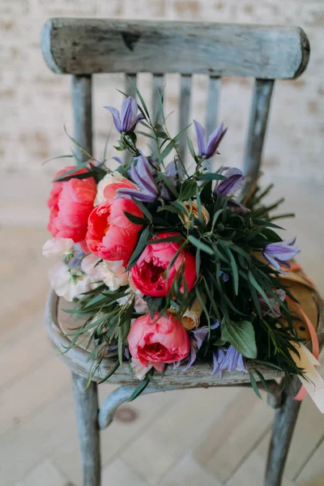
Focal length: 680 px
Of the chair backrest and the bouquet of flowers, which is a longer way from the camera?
The chair backrest.
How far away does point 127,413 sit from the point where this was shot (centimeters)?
143.6cm.
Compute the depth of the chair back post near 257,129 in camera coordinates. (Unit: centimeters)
120.1cm.
